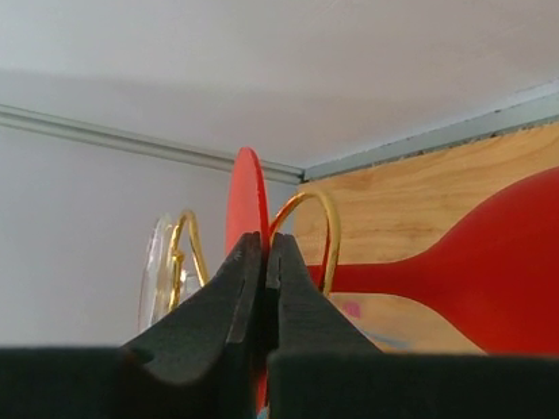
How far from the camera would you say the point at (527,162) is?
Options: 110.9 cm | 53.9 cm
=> 53.9 cm
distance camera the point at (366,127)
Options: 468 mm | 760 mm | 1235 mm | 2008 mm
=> 760 mm
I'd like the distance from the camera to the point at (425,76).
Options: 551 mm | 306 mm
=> 551 mm
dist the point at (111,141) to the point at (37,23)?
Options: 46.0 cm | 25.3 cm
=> 46.0 cm
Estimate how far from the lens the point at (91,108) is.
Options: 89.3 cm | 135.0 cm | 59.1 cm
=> 89.3 cm
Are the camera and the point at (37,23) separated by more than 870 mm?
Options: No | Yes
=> No
